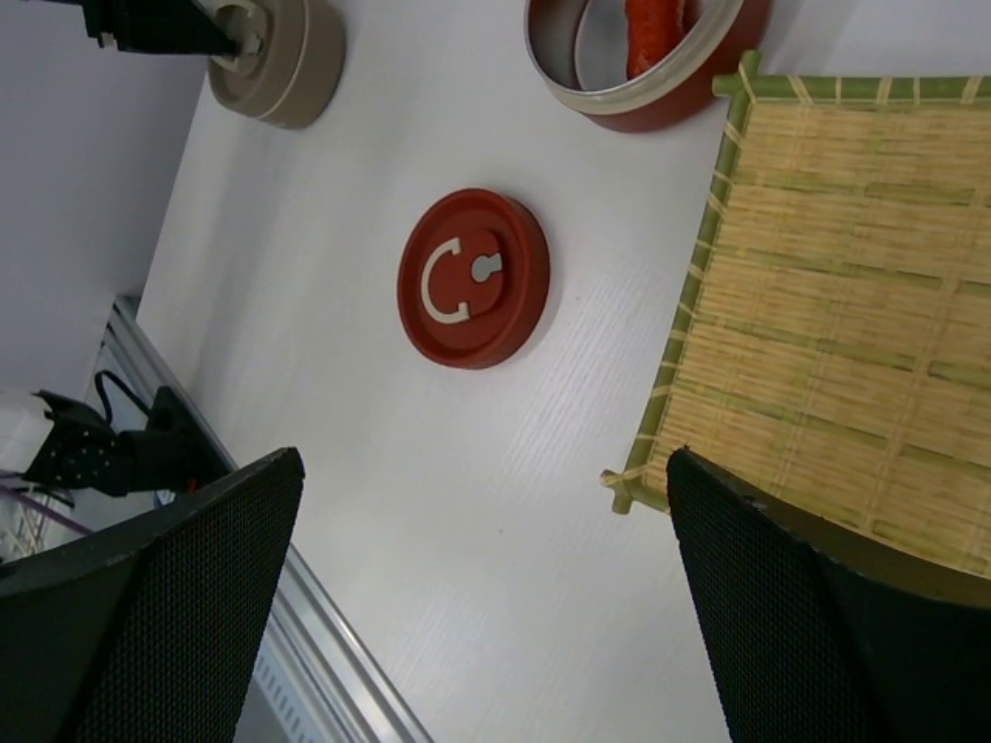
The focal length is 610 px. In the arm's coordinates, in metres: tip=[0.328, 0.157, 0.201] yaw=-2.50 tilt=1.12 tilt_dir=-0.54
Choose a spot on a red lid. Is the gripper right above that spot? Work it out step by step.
Red lid: pixel (476, 262)
Where the gripper would land: (718, 450)
Gap right in the picture ≈ -0.142 m
Gap up in the picture ≈ 0.116 m
Picture right, in the arm's axes = (cos(yaw), sin(yaw)) = (cos(-2.50), sin(-2.50)) = (-0.801, -0.598)
Picture up, in the arm's axes = (-sin(yaw), cos(yaw)) = (0.598, -0.801)
Move = gap right × picture right + gap up × picture up = -0.142 × (-0.801, -0.598) + 0.116 × (0.598, -0.801) = (0.183, -0.008) m
Goal = tip + move = (0.328, 0.157) + (0.183, -0.008) = (0.511, 0.149) m
Distance to move = √(0.183² + (-0.008)²) = 0.183 m
Lined up (within 0.02 m)? 0.183 ≥ 0.02, so no
